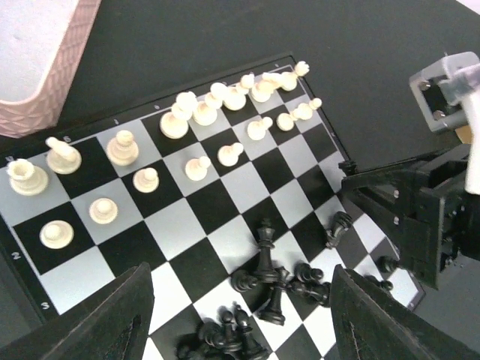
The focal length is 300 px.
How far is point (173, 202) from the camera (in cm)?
20.3
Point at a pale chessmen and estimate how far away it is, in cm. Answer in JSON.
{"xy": [28, 179], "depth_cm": 15.9}
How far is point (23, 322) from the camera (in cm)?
16.5
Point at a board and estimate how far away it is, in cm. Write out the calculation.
Position in the image: (192, 229)
Edge pixels: (30, 297), (340, 195)
Size in the image = sqrt((340 - 30)**2 + (297 - 195)**2) = 326 px
True size ~ 24.1 cm
Distance from the camera = focal length * true size / size in the image = 300 * 24.1 / 326 = 22.2 cm
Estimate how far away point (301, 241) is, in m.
0.241
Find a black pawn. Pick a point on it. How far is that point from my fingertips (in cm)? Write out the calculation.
Where the fingertips would meet: pixel (243, 283), depth ~ 9.6 cm
Black pawn: pixel (244, 281), depth ~ 20.3 cm
Forward = object depth - fingertip depth = 20.3 - 9.6 = 10.7 cm
Right of the fingertips ~ 0.1 cm
Down from the fingertips ~ 3.6 cm
Distance = sqrt(forward**2 + right**2 + down**2) = sqrt(10.7**2 + 0.1**2 + 3.6**2) = 11.3 cm
